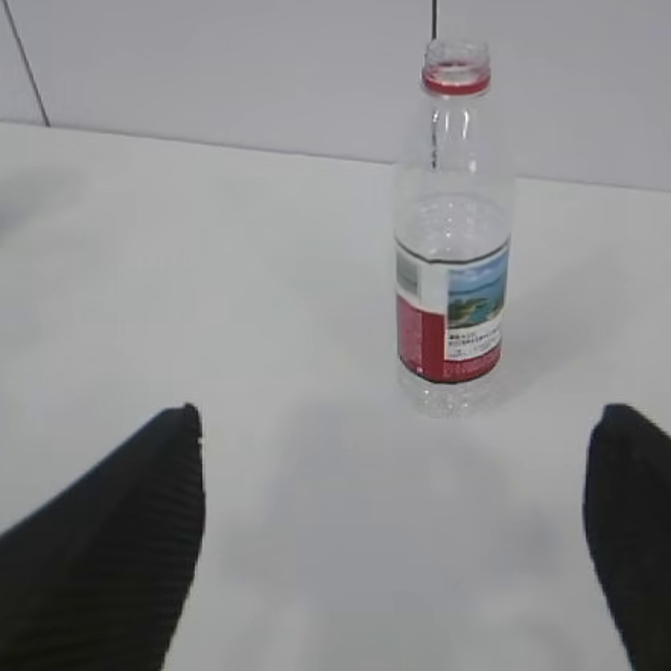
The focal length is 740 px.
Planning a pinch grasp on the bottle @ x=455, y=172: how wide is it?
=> roughly 58mm
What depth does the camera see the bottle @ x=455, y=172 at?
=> roughly 351mm
